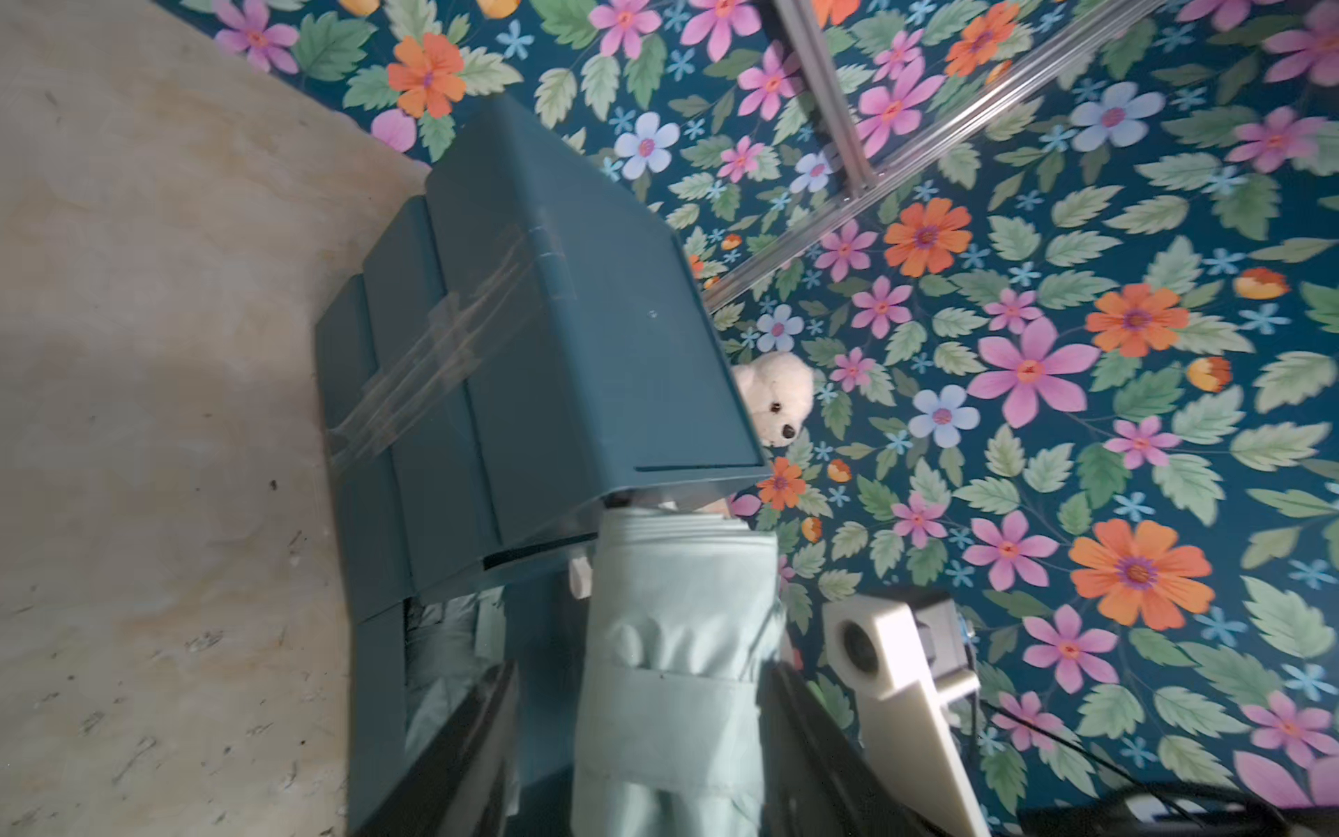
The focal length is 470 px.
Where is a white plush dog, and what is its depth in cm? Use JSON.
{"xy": [774, 381], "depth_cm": 64.6}
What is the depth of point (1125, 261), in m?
0.600
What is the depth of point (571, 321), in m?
0.203
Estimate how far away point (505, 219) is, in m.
0.223
